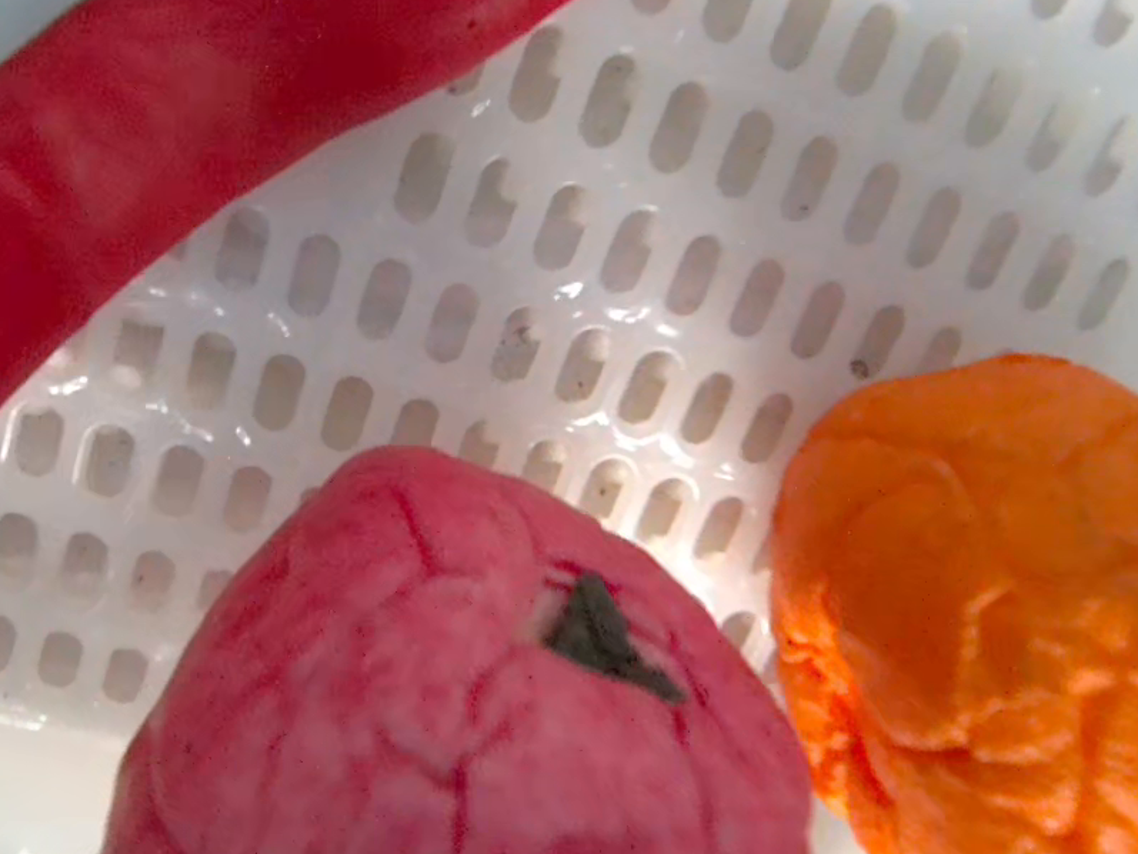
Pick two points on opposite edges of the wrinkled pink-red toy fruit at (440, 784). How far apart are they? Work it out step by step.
Physical size ~ 5.5 cm
Edge pixels: (119, 784), (808, 784)
Apparent size = 808 - 119 = 689 px
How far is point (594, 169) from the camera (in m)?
0.127
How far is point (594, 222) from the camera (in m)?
0.130
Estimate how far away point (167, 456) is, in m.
0.136
